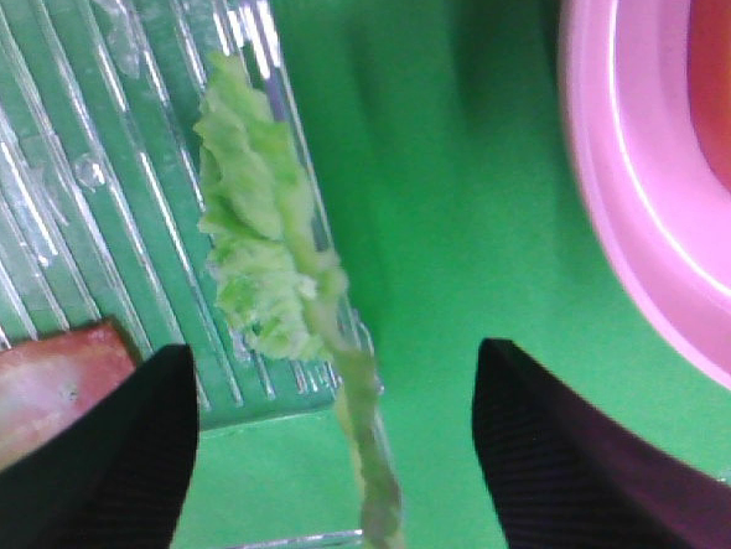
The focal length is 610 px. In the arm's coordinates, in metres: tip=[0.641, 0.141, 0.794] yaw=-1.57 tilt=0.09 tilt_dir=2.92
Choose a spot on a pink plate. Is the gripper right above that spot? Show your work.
Pink plate: at (654, 198)
Spot straight below the gripper: (333, 241)
Gap right in the picture ≈ 0.080 m
Gap up in the picture ≈ 0.021 m
Picture right, in the arm's axes = (cos(yaw), sin(yaw)) = (cos(-1.57), sin(-1.57)) = (0.001, -1.000)
Picture up, in the arm's axes = (-sin(yaw), cos(yaw)) = (1.000, 0.001)
Move = gap right × picture right + gap up × picture up = 0.080 × (0.001, -1.000) + 0.021 × (1.000, 0.001) = (0.021, -0.080) m
Target = tip + move = (0.641, 0.141) + (0.021, -0.080) = (0.662, 0.061) m
Distance to move = √(0.021² + (-0.080)²) = 0.083 m
Lined up (within 0.02 m)? 0.083 ≥ 0.02, so no
